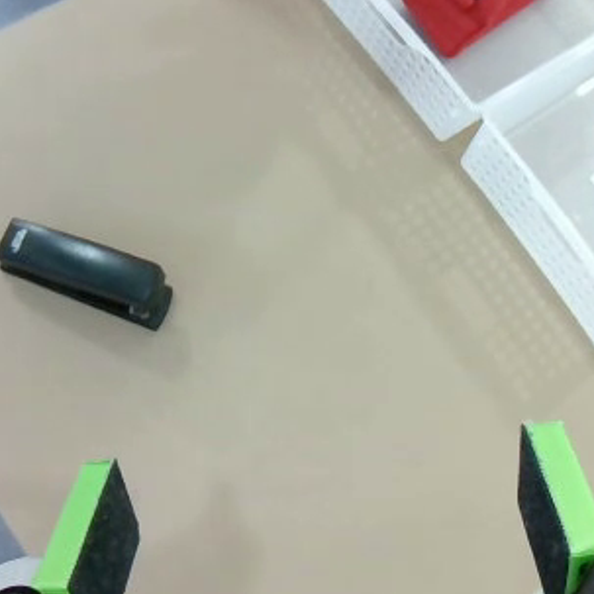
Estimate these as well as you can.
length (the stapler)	12.1 centimeters
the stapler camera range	43.3 centimeters
